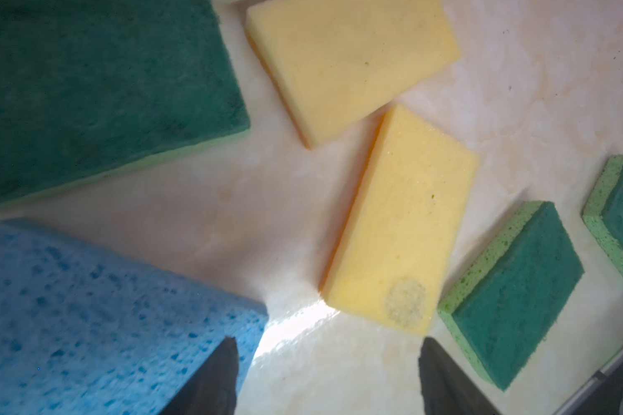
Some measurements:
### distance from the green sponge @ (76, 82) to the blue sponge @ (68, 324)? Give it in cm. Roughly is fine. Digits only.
9

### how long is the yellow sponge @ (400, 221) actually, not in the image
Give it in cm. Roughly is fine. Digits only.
11

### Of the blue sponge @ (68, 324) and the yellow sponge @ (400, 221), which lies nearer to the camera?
blue sponge

